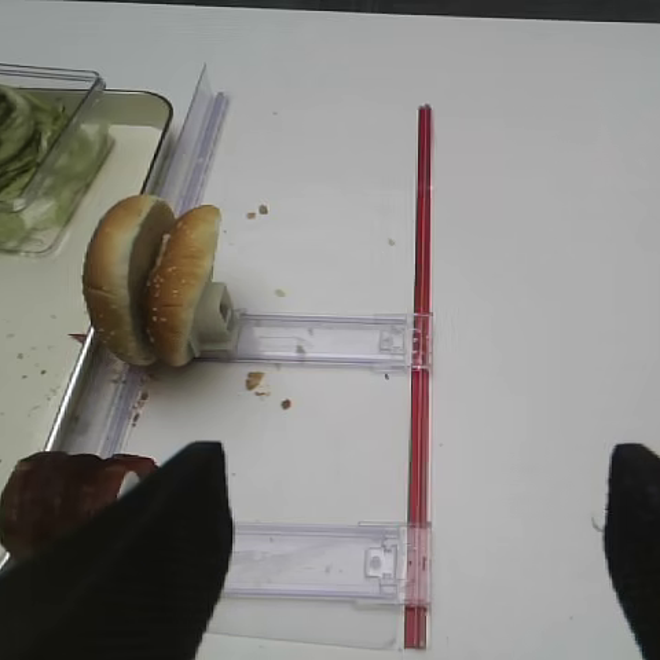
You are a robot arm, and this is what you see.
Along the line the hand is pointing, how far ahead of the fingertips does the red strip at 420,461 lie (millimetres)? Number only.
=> 206
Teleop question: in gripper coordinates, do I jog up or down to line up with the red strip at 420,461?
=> down
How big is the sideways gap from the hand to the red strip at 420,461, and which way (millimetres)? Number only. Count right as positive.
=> +2
